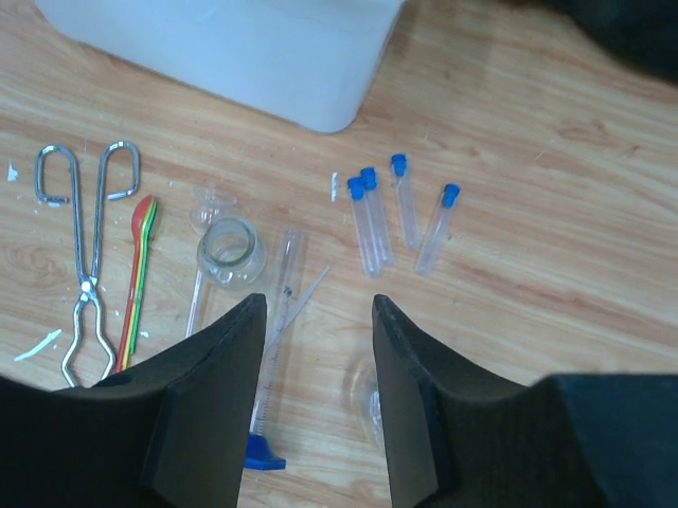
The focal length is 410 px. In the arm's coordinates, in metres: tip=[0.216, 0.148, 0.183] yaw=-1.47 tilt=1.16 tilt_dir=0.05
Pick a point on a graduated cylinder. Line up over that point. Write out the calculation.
Graduated cylinder: pixel (288, 270)
Where the gripper would land: (299, 342)
Error right in the image ≈ -0.010 m
Error up in the image ≈ 0.056 m
Image right, in the arm's axes = (cos(yaw), sin(yaw)) = (cos(-1.47), sin(-1.47)) = (0.101, -0.995)
Image up, in the arm's axes = (-sin(yaw), cos(yaw)) = (0.995, 0.101)
Move = error right × image right + error up × image up = -0.010 × (0.101, -0.995) + 0.056 × (0.995, 0.101) = (0.055, 0.016) m
New position = tip + move = (0.216, 0.148) + (0.055, 0.016) = (0.271, 0.164) m
Distance to move = √(0.055² + 0.016²) = 0.057 m
Already lined up (within 0.02 m)? 0.057 ≥ 0.02, so no
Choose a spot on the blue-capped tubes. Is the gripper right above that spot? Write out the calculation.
Blue-capped tubes: pixel (405, 207)
Where the gripper would land: (299, 342)
Error right in the image ≈ 0.086 m
Error up in the image ≈ 0.113 m
Image right, in the arm's axes = (cos(yaw), sin(yaw)) = (cos(-1.47), sin(-1.47)) = (0.101, -0.995)
Image up, in the arm's axes = (-sin(yaw), cos(yaw)) = (0.995, 0.101)
Move = error right × image right + error up × image up = 0.086 × (0.101, -0.995) + 0.113 × (0.995, 0.101) = (0.121, -0.074) m
New position = tip + move = (0.216, 0.148) + (0.121, -0.074) = (0.337, 0.074) m
Distance to move = √(0.121² + (-0.074)²) = 0.142 m
Lined up (within 0.02 m)? 0.142 ≥ 0.02, so no
